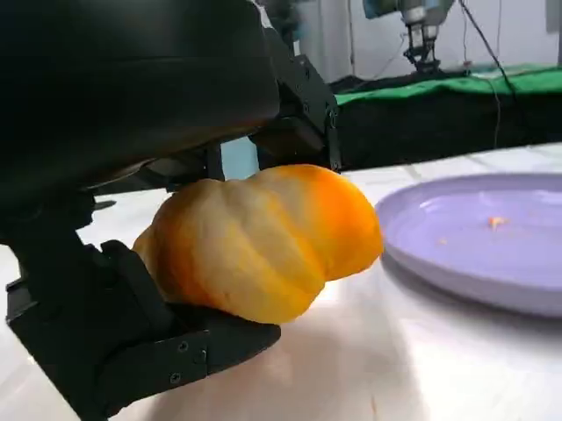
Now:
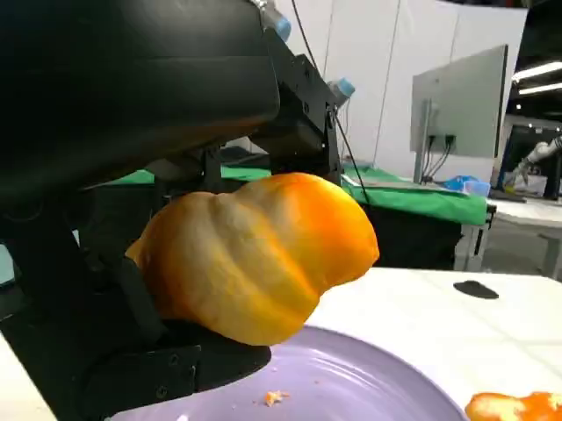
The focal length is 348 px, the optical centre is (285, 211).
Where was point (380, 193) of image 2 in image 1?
[527, 78]
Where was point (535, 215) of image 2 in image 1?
out of view
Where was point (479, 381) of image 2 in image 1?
out of view
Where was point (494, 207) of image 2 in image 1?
out of view
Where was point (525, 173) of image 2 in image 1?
out of view
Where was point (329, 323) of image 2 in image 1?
hidden
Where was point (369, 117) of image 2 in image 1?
[484, 12]
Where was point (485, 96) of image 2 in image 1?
out of view
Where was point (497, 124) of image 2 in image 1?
out of view
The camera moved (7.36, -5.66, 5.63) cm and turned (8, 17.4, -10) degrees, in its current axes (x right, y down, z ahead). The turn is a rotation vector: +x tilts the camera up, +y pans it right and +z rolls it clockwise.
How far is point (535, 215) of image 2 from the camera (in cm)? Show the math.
Same point in image 1: out of view, so can't triangulate
Depth ≈ 100.3 cm
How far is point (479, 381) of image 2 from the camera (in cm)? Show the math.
Same point in image 1: out of view, so can't triangulate
Depth ≈ 27.5 cm
